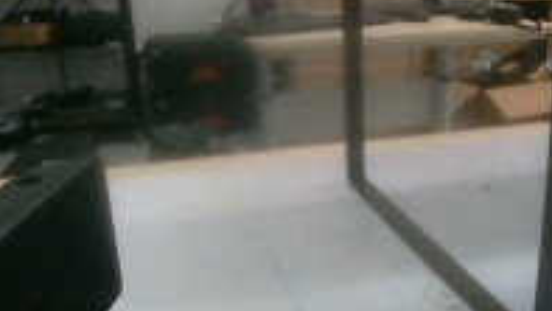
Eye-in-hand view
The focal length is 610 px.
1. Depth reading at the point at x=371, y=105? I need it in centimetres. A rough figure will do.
39 centimetres
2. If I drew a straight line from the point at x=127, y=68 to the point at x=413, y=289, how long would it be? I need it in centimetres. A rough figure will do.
275 centimetres
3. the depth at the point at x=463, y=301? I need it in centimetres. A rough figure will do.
24 centimetres
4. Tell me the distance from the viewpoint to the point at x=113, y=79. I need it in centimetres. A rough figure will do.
312 centimetres
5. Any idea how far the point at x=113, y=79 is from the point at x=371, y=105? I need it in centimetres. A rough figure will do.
288 centimetres
